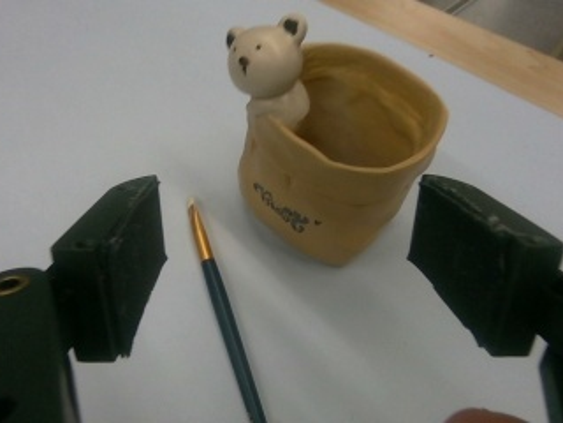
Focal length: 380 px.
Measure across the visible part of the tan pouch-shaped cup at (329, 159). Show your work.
Actual size ~ 9.2 cm
Edges: (278, 233), (396, 64)
Size in the image = sqrt((396 - 278)**2 + (233 - 64)**2) = 206 px
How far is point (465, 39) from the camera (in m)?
0.339
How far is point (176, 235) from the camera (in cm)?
20.7
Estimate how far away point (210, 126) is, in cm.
25.2
